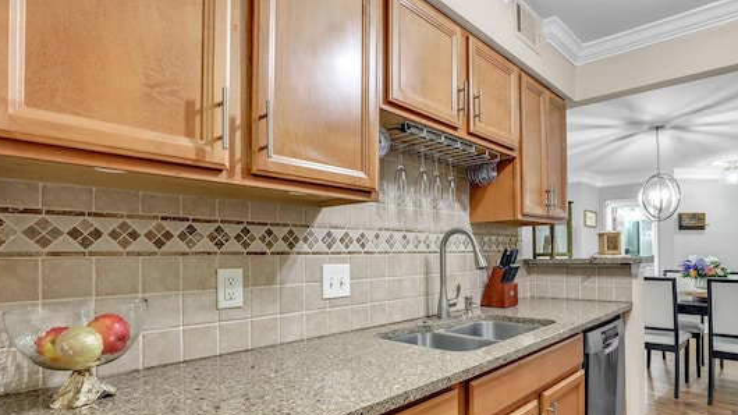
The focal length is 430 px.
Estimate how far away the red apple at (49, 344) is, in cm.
79.9
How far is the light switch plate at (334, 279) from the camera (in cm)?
157.3
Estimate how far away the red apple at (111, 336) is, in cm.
85.5
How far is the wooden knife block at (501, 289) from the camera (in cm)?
227.0
